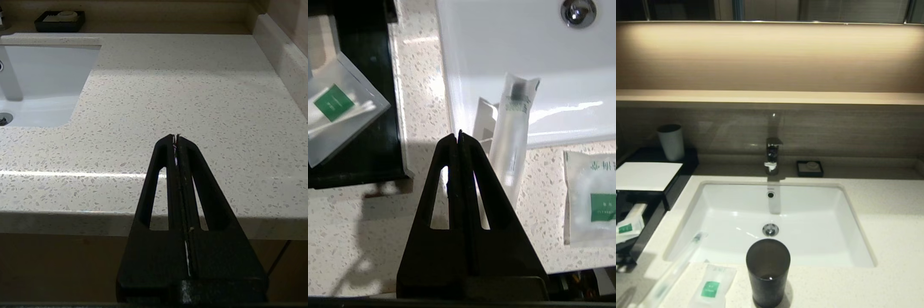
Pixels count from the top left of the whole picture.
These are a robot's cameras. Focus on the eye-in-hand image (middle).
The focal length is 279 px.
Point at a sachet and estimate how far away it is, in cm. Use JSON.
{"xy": [599, 198], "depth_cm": 26.4}
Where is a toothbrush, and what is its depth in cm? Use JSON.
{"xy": [511, 141], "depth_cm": 27.6}
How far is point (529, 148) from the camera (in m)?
0.288
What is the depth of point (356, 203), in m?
0.284
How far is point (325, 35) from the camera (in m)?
0.274
